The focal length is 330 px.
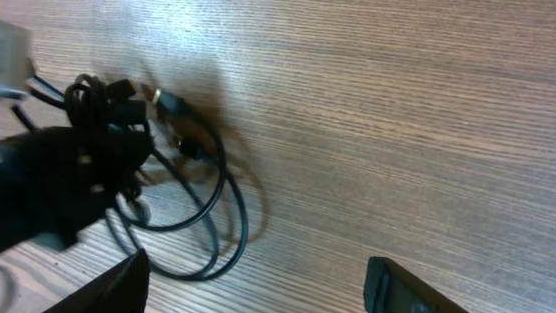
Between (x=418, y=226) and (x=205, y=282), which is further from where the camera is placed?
(x=205, y=282)

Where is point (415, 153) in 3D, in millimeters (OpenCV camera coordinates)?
(95, -2, 229)

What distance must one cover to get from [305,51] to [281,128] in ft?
0.20

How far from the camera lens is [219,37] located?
0.26 meters

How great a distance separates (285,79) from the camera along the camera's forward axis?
24.7 centimetres

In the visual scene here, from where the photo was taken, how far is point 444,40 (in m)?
0.21

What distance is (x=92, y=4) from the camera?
0.29 meters

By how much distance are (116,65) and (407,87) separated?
249 millimetres

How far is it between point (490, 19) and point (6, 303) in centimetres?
60.7

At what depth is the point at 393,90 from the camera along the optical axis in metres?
0.23

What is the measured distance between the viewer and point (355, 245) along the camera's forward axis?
254mm

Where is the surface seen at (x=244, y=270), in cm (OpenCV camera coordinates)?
(-3.0, 10.2, 28.9)

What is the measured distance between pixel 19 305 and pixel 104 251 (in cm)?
19.1

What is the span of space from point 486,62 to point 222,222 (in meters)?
0.23

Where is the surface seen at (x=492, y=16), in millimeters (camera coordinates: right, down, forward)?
(131, -86, 202)

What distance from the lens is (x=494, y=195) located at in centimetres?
22.0

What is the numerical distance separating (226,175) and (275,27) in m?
0.12

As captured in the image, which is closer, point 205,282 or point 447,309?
point 447,309

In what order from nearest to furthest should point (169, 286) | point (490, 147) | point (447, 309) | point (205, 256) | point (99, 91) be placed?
point (447, 309), point (490, 147), point (99, 91), point (205, 256), point (169, 286)

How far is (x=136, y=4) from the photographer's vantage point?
0.27m

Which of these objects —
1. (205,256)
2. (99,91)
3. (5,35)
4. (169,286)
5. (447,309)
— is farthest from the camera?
(169,286)

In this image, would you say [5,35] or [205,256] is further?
[205,256]

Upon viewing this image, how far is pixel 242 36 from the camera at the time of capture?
0.822 feet
